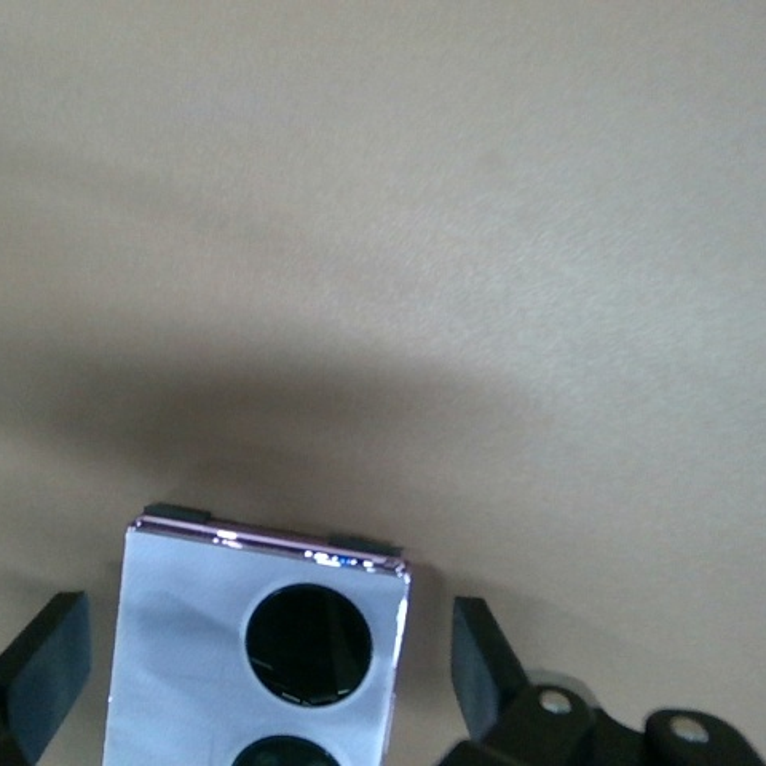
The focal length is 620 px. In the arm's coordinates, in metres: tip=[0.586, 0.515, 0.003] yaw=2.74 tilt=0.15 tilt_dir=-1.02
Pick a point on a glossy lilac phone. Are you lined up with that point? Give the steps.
Glossy lilac phone: at (262, 648)
Spot straight below the gripper: (276, 610)
Error right in the image ≈ -0.002 m
Error up in the image ≈ -0.005 m
Image right, in the arm's axes = (cos(yaw), sin(yaw)) = (cos(2.74), sin(2.74)) = (-0.920, 0.391)
Image up, in the arm's axes = (-sin(yaw), cos(yaw)) = (-0.391, -0.920)
Move = error right × image right + error up × image up = -0.002 × (-0.920, 0.391) + (-0.005) × (-0.391, -0.920) = (0.004, 0.004) m
New position = tip + move = (0.586, 0.515) + (0.004, 0.004) = (0.590, 0.519) m
Length of the move = √(0.004² + 0.004²) = 0.006 m
Lined up (within 0.02 m)? 0.006 < 0.02, so yes
